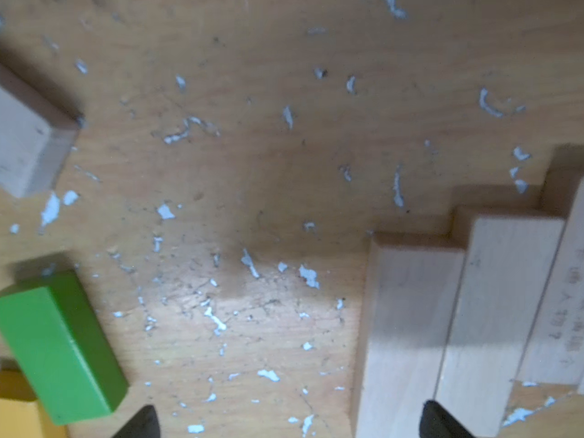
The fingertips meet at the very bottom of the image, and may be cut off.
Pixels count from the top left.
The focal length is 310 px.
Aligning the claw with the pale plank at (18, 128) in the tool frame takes 3.3 in to the left and 3.0 in up.
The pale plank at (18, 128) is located 4.7 in from the end effector's fingertips.
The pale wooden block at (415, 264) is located 2.6 in from the end effector's fingertips.
